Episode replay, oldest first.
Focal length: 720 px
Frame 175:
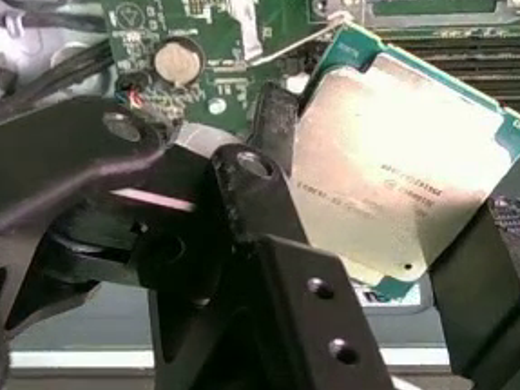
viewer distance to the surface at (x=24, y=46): 355 mm
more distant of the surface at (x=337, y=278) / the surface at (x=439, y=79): the surface at (x=439, y=79)
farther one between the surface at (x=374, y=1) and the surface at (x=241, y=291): the surface at (x=374, y=1)
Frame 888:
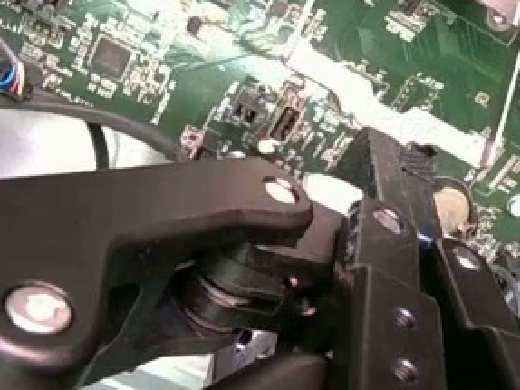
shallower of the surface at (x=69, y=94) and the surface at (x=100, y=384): the surface at (x=100, y=384)
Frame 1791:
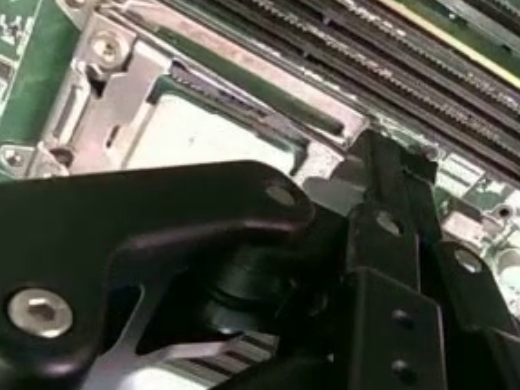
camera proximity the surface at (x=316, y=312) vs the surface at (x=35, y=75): the surface at (x=316, y=312)
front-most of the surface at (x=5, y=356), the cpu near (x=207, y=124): the surface at (x=5, y=356)
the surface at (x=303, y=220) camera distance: 109 mm
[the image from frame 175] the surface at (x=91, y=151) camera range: 100 mm
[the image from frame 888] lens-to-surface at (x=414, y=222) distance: 132 mm
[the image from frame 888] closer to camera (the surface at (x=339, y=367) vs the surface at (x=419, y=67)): the surface at (x=339, y=367)
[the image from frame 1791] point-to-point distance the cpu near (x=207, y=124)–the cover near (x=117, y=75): 25 mm
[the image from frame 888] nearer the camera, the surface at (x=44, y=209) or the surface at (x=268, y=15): the surface at (x=44, y=209)
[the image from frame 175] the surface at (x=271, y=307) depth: 83 mm
